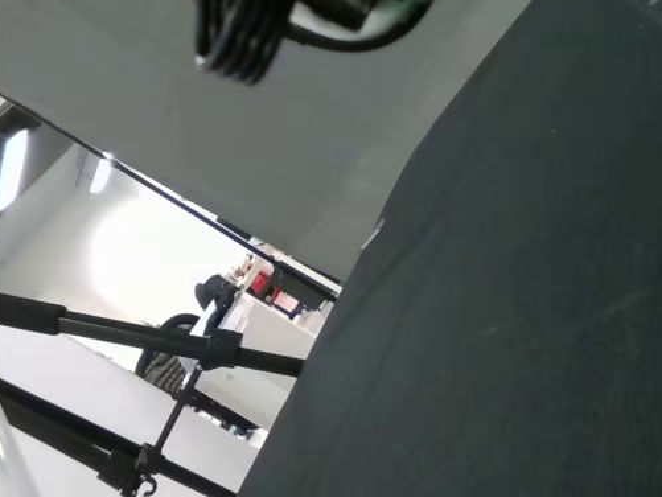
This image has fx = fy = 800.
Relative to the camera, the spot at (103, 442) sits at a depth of 859 mm.
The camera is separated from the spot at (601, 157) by 334 mm.
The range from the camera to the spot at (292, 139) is 1662 mm.
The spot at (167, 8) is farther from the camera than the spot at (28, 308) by 771 mm.
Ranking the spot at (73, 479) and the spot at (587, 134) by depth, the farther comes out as the spot at (73, 479).
